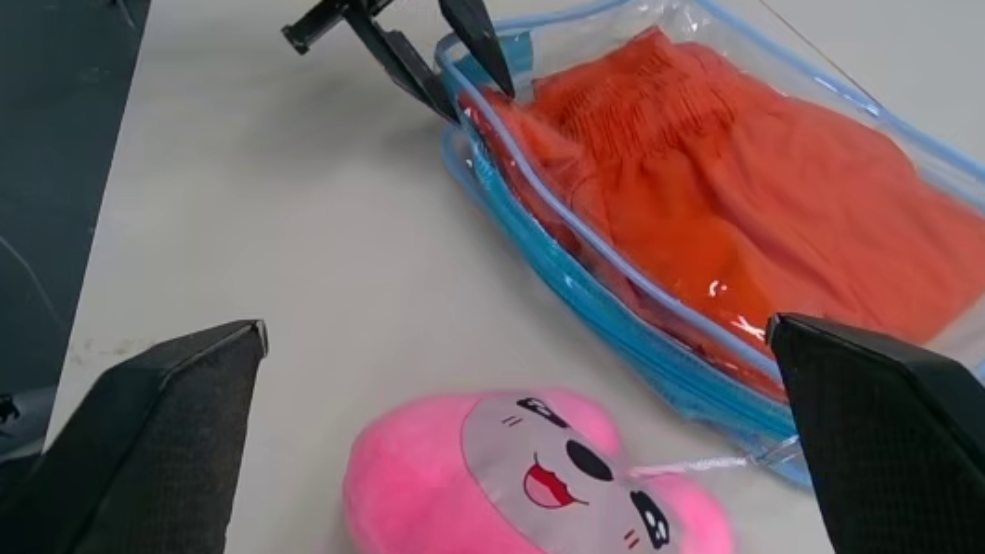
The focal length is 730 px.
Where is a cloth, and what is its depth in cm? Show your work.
Pixel: (757, 203)
Edges: (561, 71), (945, 327)
Span in pixels = sqrt((945 - 561)^2 + (327 - 71)^2) = 462 px
Real span: about 19.4 cm
Distance from the camera = focal length * real span / span in pixels = 730 * 19.4 / 462 = 30.7 cm
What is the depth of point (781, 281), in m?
0.260
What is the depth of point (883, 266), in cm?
27.6
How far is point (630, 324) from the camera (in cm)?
25.0
